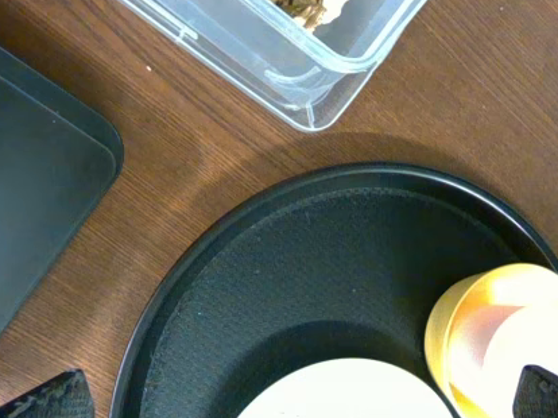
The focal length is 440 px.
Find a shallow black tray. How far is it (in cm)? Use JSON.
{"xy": [307, 283], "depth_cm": 30.7}
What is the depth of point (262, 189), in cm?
30.4
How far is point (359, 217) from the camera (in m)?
0.32
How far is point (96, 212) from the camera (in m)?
0.28
